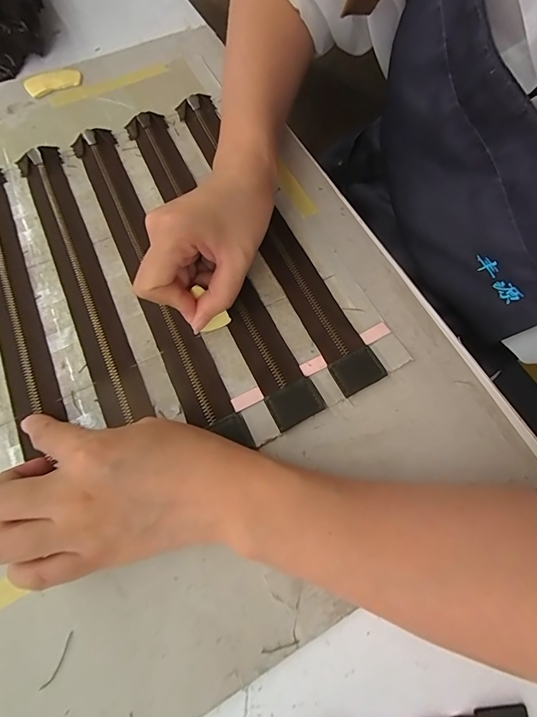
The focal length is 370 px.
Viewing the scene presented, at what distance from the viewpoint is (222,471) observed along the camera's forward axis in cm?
20.7

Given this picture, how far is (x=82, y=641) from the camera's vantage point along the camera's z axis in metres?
0.223

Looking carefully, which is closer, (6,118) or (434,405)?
(434,405)

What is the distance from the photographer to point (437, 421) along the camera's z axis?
25.2 centimetres

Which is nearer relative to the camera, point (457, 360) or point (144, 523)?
point (144, 523)

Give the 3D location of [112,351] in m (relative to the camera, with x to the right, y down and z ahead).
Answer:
(-0.114, -0.007, 0.278)

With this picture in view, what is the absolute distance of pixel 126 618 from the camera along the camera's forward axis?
227mm

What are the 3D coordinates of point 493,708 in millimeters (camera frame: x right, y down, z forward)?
(120, 184, 205)

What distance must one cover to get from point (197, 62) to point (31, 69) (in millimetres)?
169

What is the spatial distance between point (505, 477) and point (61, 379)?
0.311 meters

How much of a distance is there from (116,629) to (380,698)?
15.0 cm

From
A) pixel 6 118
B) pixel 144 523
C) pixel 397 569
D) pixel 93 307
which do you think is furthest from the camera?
pixel 6 118

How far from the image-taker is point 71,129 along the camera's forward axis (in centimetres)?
34.7

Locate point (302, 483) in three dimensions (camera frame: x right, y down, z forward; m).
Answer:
(0.019, 0.067, 0.206)

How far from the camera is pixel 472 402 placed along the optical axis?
0.835ft

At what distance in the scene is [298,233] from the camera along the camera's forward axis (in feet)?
1.003

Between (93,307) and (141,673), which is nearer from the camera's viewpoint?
(141,673)

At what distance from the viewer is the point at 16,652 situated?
223 millimetres

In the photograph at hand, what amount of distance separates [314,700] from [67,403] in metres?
0.232

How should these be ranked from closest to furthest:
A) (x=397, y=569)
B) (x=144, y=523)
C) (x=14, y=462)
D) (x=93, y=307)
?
(x=397, y=569), (x=144, y=523), (x=14, y=462), (x=93, y=307)

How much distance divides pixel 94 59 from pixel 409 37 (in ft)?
1.089

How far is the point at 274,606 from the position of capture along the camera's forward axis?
22.6 cm

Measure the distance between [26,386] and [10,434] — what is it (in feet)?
0.109
